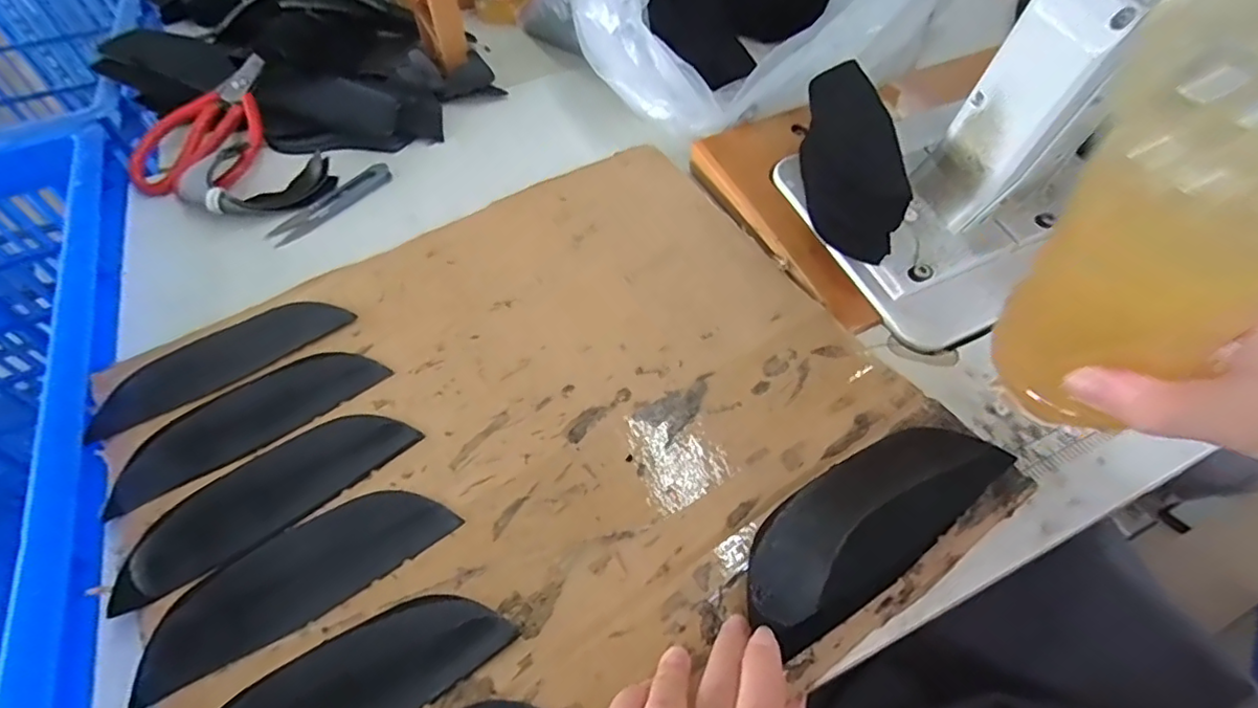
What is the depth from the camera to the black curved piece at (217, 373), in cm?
35.6
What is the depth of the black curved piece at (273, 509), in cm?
30.6
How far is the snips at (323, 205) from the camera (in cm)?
45.6
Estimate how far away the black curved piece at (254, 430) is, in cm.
32.8
